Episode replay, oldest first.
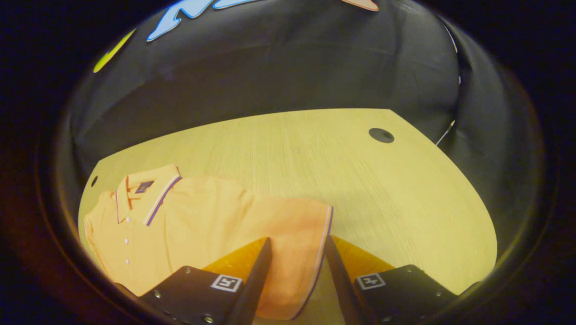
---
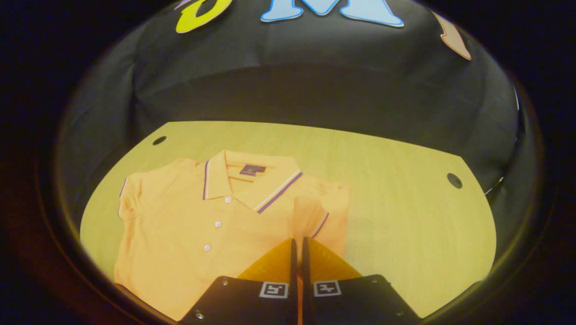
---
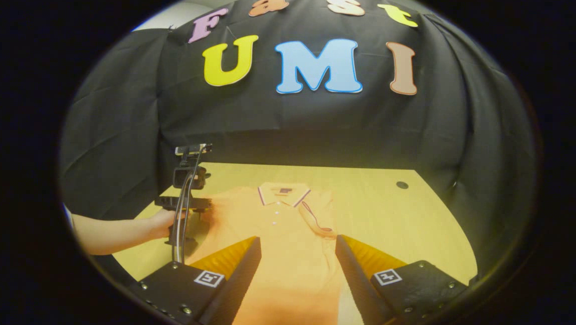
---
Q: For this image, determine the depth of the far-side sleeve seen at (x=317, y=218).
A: around 15.4 inches
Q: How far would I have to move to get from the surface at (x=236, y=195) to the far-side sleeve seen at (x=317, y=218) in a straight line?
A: around 11.3 inches
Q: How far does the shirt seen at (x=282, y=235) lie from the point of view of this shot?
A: around 13.5 inches
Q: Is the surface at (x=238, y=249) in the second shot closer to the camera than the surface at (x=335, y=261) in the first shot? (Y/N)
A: N
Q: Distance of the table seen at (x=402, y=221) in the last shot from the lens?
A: around 12.9 inches
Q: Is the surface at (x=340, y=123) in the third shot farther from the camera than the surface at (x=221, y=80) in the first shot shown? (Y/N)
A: Y
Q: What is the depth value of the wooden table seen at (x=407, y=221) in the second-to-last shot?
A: around 6.7 inches
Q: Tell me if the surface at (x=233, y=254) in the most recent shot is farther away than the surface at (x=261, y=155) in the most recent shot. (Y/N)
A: N
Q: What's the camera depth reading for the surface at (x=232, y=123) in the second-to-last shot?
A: around 17.2 inches
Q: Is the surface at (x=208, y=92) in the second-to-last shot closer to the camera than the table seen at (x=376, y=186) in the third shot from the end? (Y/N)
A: N
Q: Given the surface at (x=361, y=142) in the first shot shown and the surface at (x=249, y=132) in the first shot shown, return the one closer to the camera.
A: the surface at (x=361, y=142) in the first shot shown
